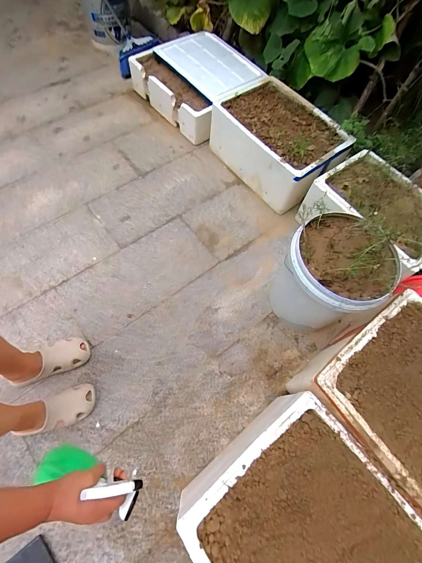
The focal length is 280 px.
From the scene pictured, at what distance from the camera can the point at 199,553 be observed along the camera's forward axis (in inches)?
22.73

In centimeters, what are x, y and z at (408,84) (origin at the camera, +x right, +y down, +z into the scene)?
(96.8, -96.8, 135.0)

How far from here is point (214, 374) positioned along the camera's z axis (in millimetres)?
985

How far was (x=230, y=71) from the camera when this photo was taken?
141.4cm

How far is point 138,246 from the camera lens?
1.17 m

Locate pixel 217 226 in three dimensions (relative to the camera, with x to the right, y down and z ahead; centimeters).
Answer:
(2.9, -24.8, 124.6)

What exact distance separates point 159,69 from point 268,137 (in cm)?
75.9

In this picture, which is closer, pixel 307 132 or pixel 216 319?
pixel 216 319

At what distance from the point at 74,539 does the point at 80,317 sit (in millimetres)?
657

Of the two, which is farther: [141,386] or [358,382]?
[141,386]

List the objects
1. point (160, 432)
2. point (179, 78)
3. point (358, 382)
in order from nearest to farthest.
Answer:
point (358, 382), point (160, 432), point (179, 78)

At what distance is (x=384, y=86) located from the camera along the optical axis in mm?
1380

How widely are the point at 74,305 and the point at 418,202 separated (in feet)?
4.70

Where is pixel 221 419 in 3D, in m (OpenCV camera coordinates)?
(0.034, 0.467, 0.930)

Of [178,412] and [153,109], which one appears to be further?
[153,109]

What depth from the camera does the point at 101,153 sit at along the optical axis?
4.431ft

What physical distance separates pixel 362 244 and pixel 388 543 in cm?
74.6

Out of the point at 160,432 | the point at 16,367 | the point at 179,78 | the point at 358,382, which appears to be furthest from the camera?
the point at 179,78

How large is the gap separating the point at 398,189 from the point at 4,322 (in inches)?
64.34

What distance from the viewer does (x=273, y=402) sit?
949 mm

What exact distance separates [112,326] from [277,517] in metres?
0.75

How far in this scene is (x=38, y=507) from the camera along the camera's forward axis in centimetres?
37.8

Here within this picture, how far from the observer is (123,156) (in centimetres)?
134.6
